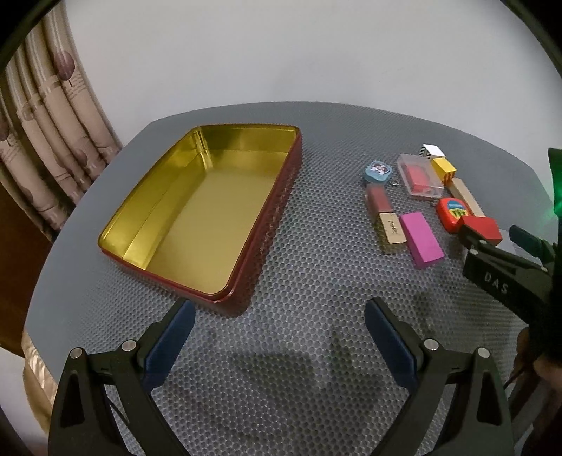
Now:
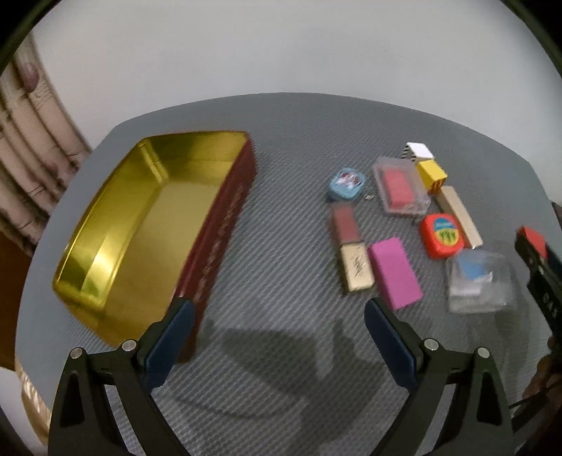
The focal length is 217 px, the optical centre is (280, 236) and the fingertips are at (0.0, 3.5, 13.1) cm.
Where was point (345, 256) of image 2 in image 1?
[382, 219]
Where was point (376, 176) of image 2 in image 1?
[399, 169]
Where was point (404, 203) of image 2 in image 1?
[423, 188]
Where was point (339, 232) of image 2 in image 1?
[376, 203]
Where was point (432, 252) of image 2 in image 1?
[448, 225]
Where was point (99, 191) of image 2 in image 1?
[146, 174]
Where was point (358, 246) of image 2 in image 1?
[392, 214]
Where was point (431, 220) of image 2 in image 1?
[445, 201]
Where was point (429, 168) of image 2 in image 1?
[441, 164]
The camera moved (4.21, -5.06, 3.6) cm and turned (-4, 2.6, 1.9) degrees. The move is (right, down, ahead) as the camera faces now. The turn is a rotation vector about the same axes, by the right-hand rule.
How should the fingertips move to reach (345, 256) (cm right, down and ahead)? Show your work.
In image 1: (382, 219)
Lens distortion: small
With the camera's turn undone = (382, 219) rotated by (4, -2.6, -1.9) degrees = (370, 201)
Disparity in y = 201 − 256 = -55 px
Pixels from centre = 201 − 236 = -35 px
Depth = (focal length × move down − pixels from centre × move ahead) / disparity = (217 × (-5.06) − (-35) × 3.6) / (-55) = (-1098.02 − (-126)) / (-55) = -972.02 / (-55) = 17.7 cm
Right of the camera ≈ 5.5 cm
Down from the camera ≈ 1.7 cm
Offset = (right, down, depth) − fingertips = (5.5, 1.7, 17.7) − (0.0, 3.5, 13.1) = (5.5, -1.8, 4.6) cm
Would closing now pinch that exact spot? no
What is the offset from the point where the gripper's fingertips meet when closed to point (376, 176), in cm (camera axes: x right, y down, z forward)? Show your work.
In image 1: (399, 169)
Lens distortion: too large to triangulate
Depth ≈ 22.8 cm
Right of the camera ≈ 11.1 cm
Down from the camera ≈ -6.9 cm
Offset = (right, down, depth) − fingertips = (11.1, -6.9, 22.8) − (0.0, 3.5, 13.1) = (11.1, -10.4, 9.7) cm
Would closing now pinch that exact spot? no
